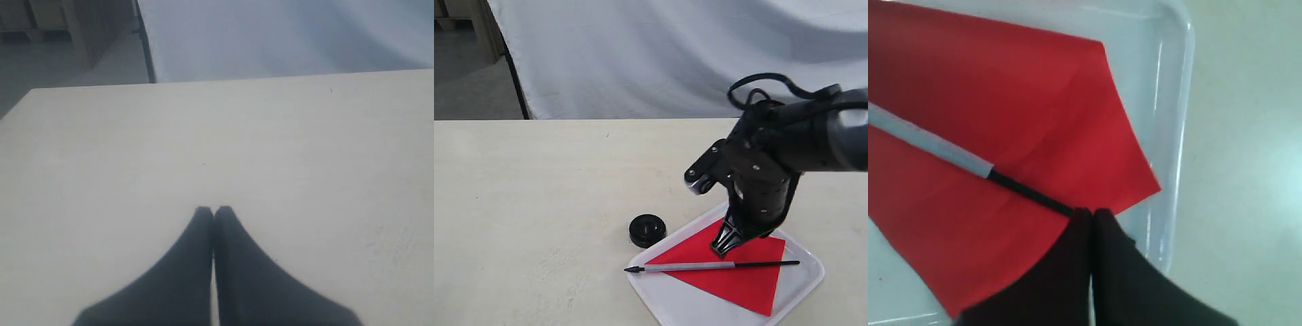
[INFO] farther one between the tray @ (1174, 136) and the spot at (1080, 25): the tray @ (1174, 136)
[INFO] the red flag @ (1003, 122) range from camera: 7.1 inches
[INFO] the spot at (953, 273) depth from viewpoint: 7.5 inches
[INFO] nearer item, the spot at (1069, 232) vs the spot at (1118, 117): the spot at (1069, 232)
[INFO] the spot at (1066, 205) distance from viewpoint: 8.1 inches
